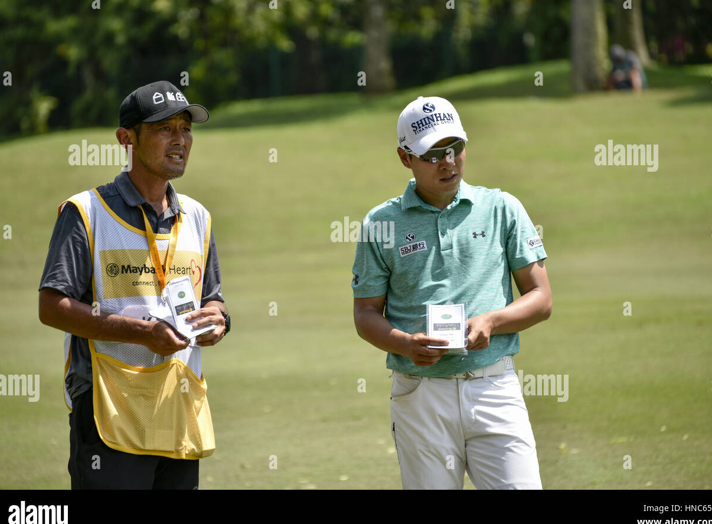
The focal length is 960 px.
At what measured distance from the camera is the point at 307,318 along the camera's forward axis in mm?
14835

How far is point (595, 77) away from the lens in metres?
30.6

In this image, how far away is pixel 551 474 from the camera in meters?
6.98

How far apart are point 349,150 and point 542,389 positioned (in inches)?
741

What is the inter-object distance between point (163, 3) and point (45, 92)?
1693 cm

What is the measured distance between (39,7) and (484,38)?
2115cm

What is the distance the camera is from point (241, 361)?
39.8 ft

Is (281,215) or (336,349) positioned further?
(281,215)

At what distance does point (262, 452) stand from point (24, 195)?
748 inches

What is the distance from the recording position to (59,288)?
3.91 metres

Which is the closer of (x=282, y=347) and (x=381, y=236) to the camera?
(x=381, y=236)

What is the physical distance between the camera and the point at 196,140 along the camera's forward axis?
99.0 ft

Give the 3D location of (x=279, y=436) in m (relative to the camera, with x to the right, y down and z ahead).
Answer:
(-0.68, 1.55, 8.53)

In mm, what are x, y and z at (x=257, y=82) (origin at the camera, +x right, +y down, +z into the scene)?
(-4632, -8471, 45327)

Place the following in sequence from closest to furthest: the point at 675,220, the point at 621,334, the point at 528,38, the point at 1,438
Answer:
the point at 1,438 < the point at 621,334 < the point at 675,220 < the point at 528,38

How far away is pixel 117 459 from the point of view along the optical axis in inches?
156

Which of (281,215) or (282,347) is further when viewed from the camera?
(281,215)

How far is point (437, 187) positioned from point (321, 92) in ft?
138

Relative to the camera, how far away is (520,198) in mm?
22737

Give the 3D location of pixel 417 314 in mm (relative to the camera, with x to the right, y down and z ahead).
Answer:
(268, 230, 4182)

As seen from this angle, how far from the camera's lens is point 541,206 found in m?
22.6

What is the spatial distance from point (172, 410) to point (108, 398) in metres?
0.27
